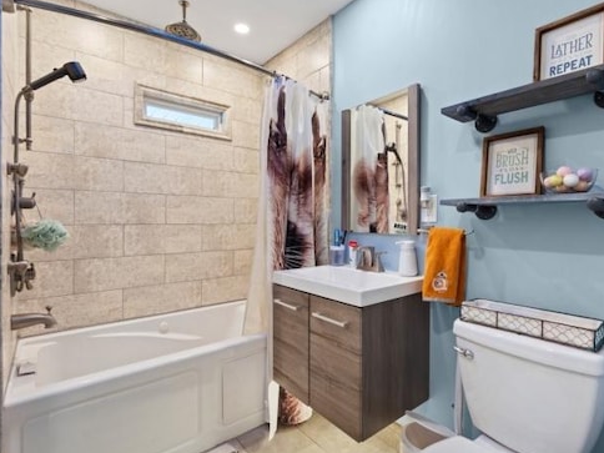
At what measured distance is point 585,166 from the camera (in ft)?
3.92

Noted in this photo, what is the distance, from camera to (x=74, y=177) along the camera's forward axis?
2274 millimetres

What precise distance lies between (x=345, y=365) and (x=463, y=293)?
658 millimetres

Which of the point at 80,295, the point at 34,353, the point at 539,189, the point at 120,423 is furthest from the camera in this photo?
the point at 80,295

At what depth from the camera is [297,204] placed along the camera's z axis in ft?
7.05

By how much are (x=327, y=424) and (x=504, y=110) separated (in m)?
2.00

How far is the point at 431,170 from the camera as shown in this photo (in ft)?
5.65

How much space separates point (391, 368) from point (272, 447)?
0.90 meters

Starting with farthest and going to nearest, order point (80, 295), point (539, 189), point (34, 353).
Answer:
point (80, 295)
point (34, 353)
point (539, 189)

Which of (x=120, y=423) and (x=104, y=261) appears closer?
(x=120, y=423)

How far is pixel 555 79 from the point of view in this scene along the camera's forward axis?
1109 millimetres

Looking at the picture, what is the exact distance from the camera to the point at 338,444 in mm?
1894

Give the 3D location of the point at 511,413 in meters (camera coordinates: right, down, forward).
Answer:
(0.74, 0.66, 1.14)

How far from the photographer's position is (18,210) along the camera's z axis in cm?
168

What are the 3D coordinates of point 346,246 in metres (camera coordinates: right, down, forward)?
(0.30, 0.13, 2.23)

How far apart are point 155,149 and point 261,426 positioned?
207 centimetres

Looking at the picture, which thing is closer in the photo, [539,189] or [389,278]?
[539,189]

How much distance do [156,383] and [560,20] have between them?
7.84 ft

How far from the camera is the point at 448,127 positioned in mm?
1635

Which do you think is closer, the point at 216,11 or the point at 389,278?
the point at 389,278

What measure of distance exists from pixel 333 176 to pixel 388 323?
3.80ft

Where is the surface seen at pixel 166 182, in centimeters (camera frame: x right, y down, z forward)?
(-104, -34, 262)

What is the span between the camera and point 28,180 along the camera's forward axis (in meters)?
2.12
